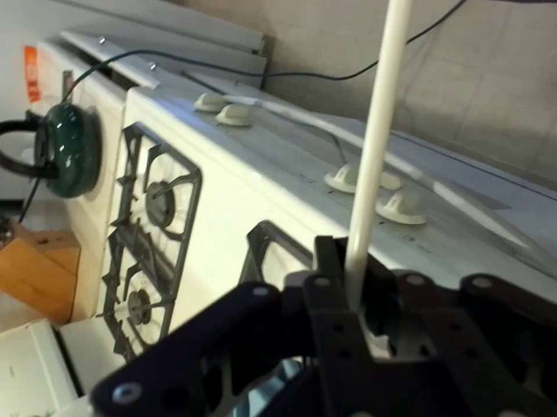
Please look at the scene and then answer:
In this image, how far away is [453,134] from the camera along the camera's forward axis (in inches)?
42.16

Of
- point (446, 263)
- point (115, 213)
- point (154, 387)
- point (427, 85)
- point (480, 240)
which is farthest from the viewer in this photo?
point (427, 85)

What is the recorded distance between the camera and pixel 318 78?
145.8 centimetres

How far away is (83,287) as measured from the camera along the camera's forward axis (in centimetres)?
101.0

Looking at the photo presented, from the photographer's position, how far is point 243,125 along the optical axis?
2.194ft

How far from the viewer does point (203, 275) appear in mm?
618

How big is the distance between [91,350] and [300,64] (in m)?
1.141

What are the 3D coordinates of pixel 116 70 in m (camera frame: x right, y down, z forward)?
(-0.372, -0.316, 0.964)

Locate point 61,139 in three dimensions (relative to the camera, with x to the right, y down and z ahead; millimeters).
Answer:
(-457, -146, 881)

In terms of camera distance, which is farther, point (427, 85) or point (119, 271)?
point (427, 85)

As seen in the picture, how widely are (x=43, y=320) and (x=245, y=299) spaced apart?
2.913ft

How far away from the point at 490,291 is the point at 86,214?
1.000 metres

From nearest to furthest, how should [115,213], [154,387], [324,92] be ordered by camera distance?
[154,387] → [115,213] → [324,92]

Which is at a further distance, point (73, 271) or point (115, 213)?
point (73, 271)

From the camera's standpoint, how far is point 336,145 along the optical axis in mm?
626

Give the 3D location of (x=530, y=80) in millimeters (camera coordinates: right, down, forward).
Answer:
(543, -278, 943)

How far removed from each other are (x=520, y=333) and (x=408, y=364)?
3.4 cm

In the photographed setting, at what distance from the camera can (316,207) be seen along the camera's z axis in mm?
431

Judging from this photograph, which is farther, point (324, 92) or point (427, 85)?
point (324, 92)

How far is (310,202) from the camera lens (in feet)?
1.444

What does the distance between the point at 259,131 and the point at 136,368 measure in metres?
0.574

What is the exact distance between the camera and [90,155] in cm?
89.6

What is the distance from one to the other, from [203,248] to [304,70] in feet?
3.513
